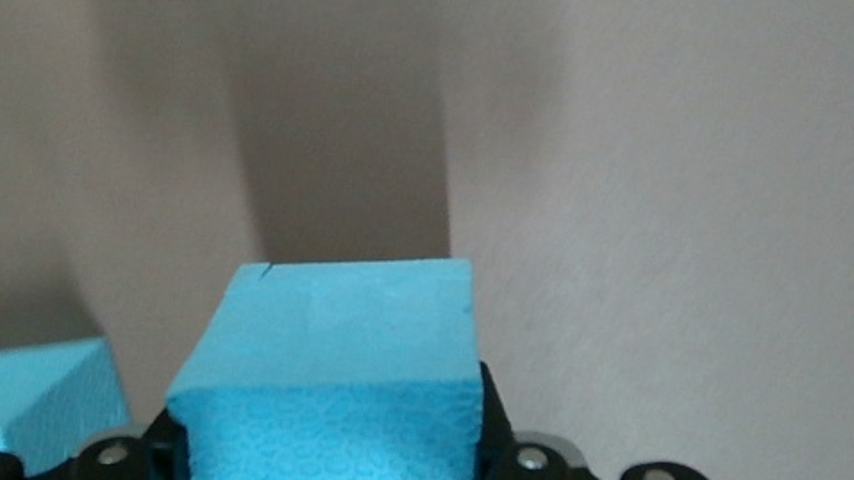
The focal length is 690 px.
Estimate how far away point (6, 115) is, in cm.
23.8
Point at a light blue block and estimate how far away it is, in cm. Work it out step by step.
Location: (324, 397)
Edges: (177, 418), (479, 418)
Apparent size = 479 − 177 = 302 px
Actual size ≈ 5.5 cm
Depth = focal length × actual size ÷ apparent size = 690 × 5.5 ÷ 302 = 12.6 cm
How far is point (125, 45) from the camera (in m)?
0.228
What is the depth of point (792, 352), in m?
0.217
